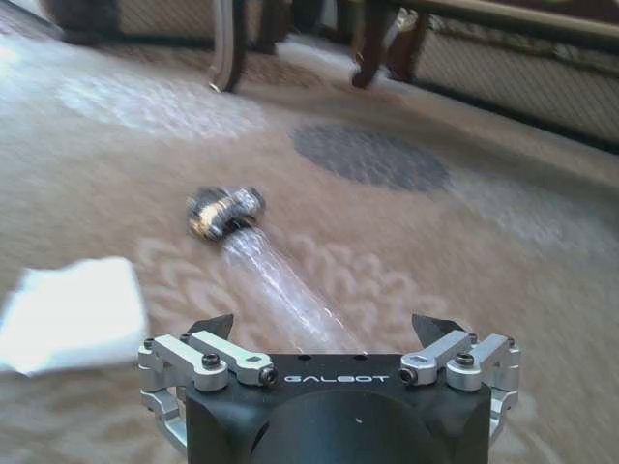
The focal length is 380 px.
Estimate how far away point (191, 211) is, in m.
0.471
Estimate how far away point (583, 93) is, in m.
1.424
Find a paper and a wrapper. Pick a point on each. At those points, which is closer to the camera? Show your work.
Paper: at (73, 309), depth: about 32.2 cm
Wrapper: at (224, 212), depth: about 45.8 cm
Depths: 32.2 < 45.8
Closer to the camera: paper
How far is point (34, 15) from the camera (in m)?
1.355
